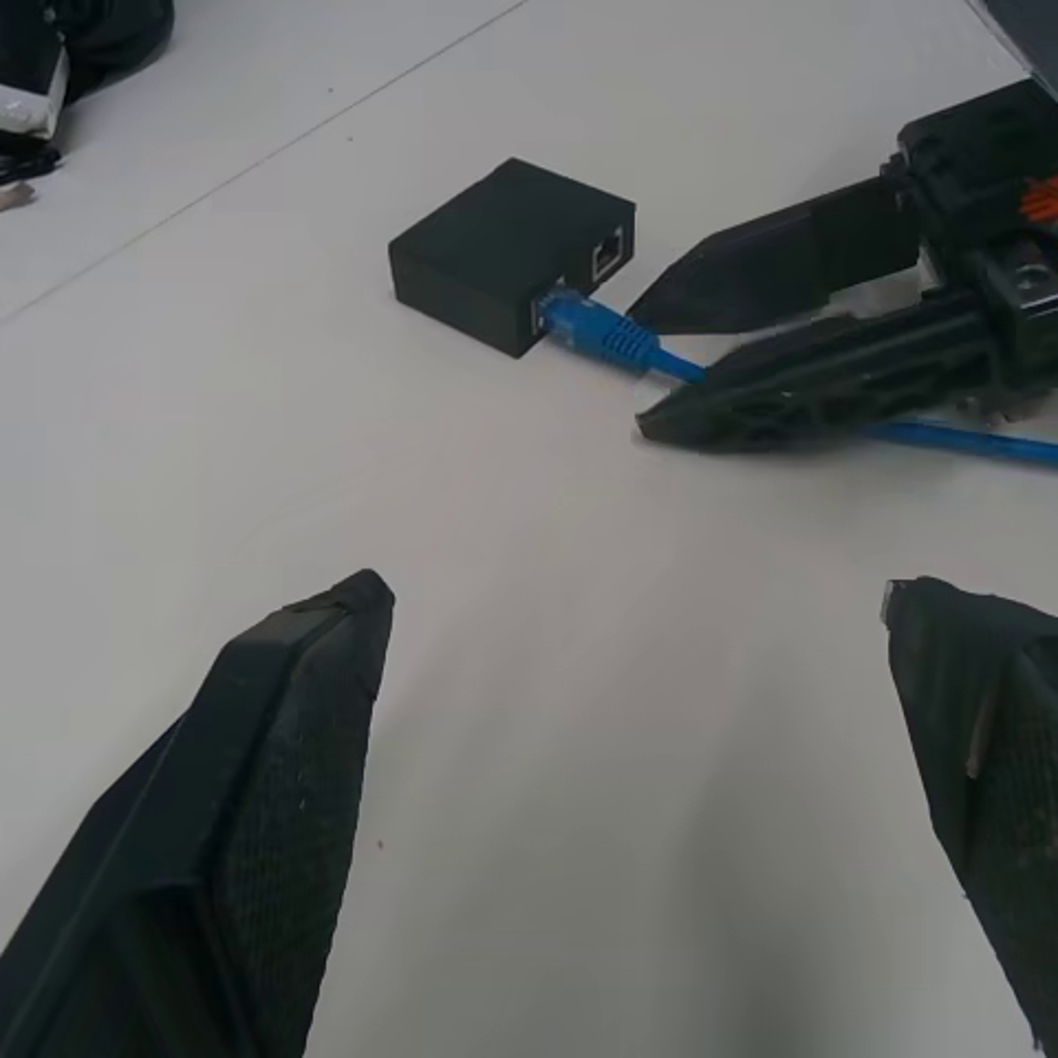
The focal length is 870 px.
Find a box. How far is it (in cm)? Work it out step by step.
Location: (501, 243)
Opposite edges: (432, 319), (585, 185)
Size in the image = √((585 − 432)² + (319 − 185)²) = 203 px
Real size ≈ 5.9 cm
Depth = focal length × real size / size in the image = 870 × 5.9 / 203 = 25.3 cm
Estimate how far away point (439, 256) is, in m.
0.23
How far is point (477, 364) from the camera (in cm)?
23.1
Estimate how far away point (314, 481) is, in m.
0.21
